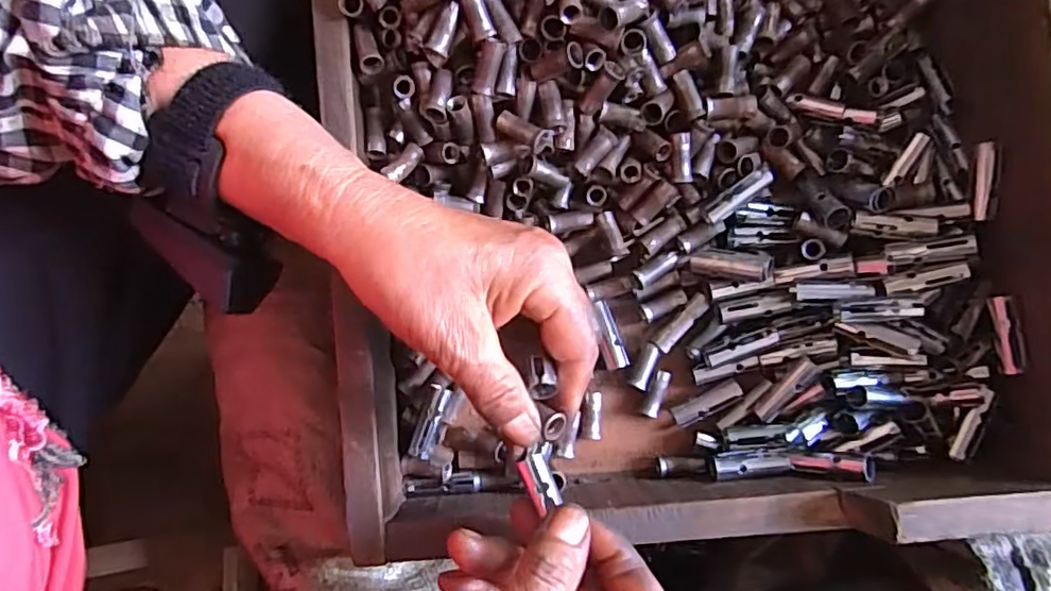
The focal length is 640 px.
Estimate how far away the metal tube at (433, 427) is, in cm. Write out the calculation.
Edge pixels: (444, 387), (419, 460)
Real size ≈ 4.0 cm
Size in pixels = √((444 - 419)² + (460 - 387)²) = 77 px
Distance = focal length · real size / size in pixels = 640 · 4.0 / 77 = 33.2 cm
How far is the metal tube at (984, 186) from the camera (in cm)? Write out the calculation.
Edge pixels: (986, 141), (984, 221)
Real size ≈ 3.8 cm
Size in pixels = √((986 - 984)² + (221 - 141)²) = 80 px
Distance = focal length · real size / size in pixels = 640 · 3.8 / 80 = 30.4 cm
